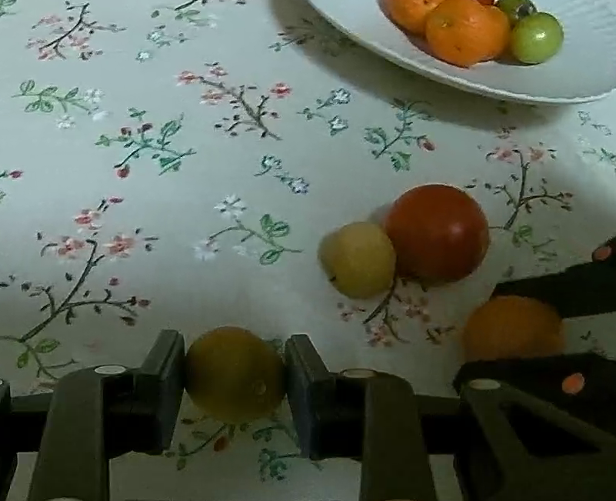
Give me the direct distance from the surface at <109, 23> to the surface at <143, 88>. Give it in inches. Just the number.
2.6
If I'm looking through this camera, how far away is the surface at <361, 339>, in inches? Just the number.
7.9
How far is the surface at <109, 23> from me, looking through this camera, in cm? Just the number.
29.0
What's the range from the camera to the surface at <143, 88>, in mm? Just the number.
259
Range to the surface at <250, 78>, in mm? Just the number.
277
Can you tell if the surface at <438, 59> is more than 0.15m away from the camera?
yes
